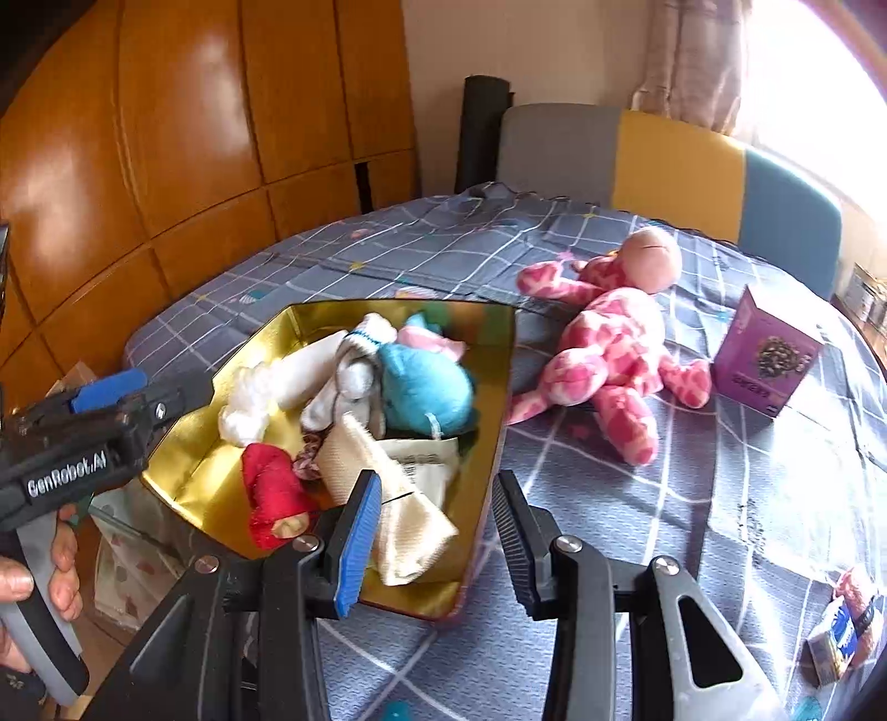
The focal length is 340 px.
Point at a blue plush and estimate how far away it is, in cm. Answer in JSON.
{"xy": [420, 381], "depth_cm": 22.7}
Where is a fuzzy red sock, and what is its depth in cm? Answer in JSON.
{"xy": [281, 507], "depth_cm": 19.9}
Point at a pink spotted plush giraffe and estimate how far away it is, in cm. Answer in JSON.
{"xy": [617, 296], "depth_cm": 26.2}
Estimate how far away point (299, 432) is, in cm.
29.0
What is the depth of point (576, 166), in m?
0.75
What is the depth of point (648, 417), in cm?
21.2
